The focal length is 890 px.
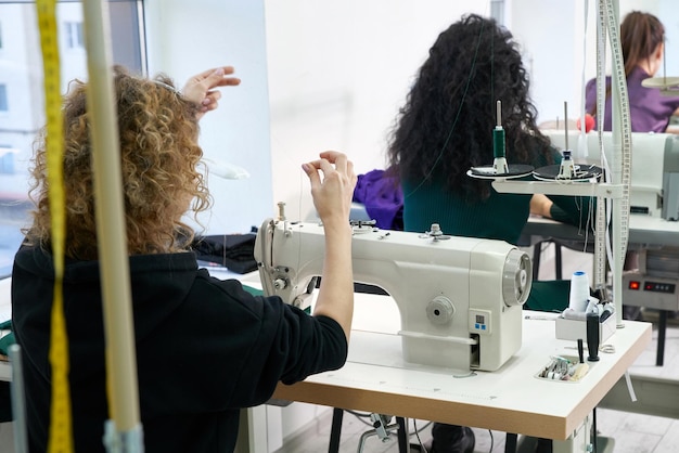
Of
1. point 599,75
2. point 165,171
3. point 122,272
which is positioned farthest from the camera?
point 599,75

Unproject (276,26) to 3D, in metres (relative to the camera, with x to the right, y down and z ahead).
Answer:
(-0.20, -0.62, 2.75)

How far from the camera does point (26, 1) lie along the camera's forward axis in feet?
8.02

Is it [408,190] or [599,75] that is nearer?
[599,75]

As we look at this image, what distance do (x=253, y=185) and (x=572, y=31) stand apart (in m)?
3.14

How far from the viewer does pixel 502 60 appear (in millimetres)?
2473

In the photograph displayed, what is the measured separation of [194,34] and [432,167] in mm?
908

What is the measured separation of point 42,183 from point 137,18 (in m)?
1.59

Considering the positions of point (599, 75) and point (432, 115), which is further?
point (432, 115)

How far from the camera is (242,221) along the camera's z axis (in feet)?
9.30

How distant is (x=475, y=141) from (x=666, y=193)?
3.37 ft

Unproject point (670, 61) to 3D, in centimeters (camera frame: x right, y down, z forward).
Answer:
(212, -106, 571)

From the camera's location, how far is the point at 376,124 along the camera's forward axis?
3.38 meters

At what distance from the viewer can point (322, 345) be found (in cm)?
144

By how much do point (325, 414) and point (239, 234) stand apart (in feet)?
2.80

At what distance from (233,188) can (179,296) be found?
156cm

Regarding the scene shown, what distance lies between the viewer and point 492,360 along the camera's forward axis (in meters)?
1.66

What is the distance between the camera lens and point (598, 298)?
198 centimetres

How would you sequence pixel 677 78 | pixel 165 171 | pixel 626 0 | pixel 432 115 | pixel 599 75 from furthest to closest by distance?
pixel 626 0 → pixel 677 78 → pixel 432 115 → pixel 599 75 → pixel 165 171

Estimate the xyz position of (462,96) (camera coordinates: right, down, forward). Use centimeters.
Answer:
(34, -36, 245)

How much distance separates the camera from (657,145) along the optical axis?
3.09 metres

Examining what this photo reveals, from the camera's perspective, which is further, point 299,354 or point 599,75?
point 599,75

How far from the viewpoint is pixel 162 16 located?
2859 millimetres
